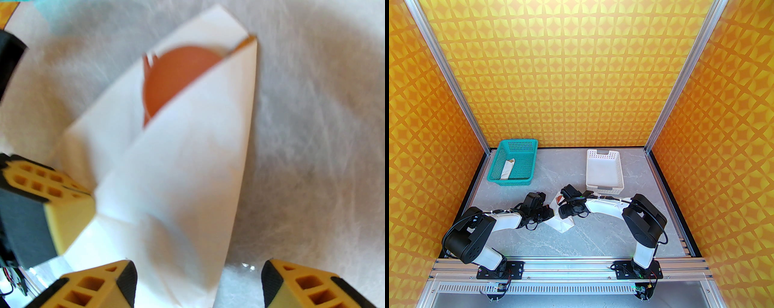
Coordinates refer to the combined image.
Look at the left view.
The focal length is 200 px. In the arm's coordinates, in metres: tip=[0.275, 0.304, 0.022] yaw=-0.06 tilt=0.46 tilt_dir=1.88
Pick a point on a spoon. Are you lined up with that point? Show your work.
Spoon: at (177, 78)
Spot straight below the gripper: (201, 263)
Error right in the image: about -0.013 m
Error up in the image: about 0.091 m
Image right, in the arm's axes = (cos(yaw), sin(yaw)) = (cos(-0.06), sin(-0.06)) = (0.998, -0.060)
Image up, in the arm's axes = (-sin(yaw), cos(yaw)) = (0.060, 0.998)
Move = error right * image right + error up * image up = -0.013 * (0.998, -0.060) + 0.091 * (0.060, 0.998) = (-0.008, 0.092) m
Target = tip + move = (0.275, 0.304) + (-0.008, 0.092) = (0.267, 0.396) m
Distance to move = sqrt((-0.008)^2 + 0.092^2) = 0.092 m
Lined up (within 0.02 m)? 0.092 >= 0.02, so no
